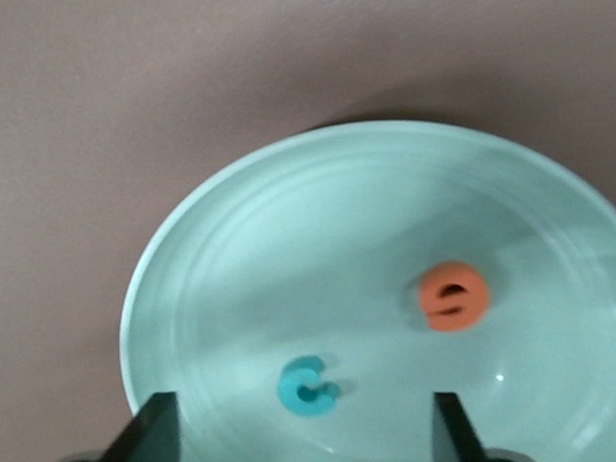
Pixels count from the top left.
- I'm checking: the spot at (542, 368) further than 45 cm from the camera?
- No.
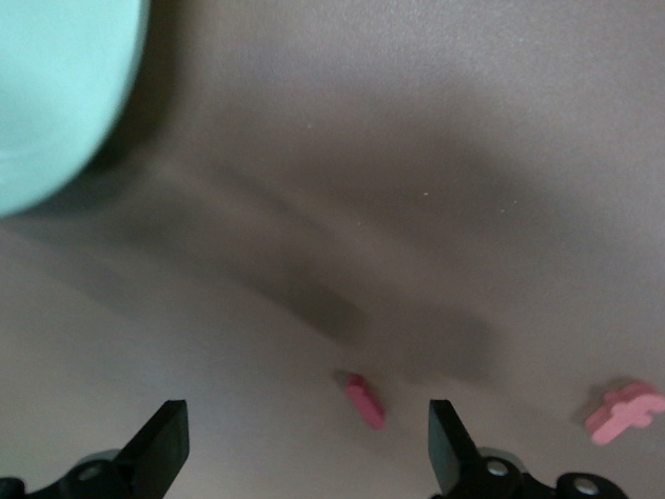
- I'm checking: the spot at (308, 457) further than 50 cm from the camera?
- No.
